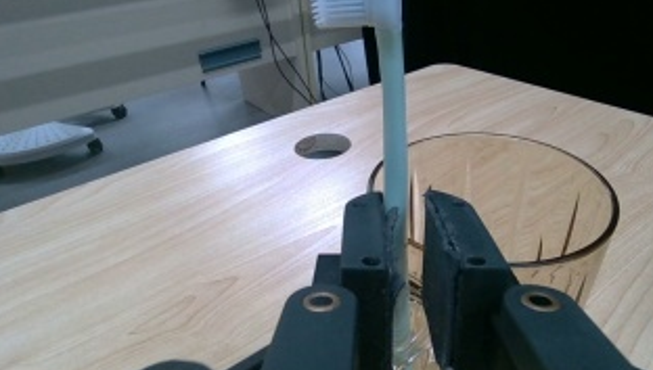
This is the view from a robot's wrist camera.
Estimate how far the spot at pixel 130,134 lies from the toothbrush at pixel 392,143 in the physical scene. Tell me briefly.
Roughly 2151 mm in a straight line.

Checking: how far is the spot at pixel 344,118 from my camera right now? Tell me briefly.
454 mm.

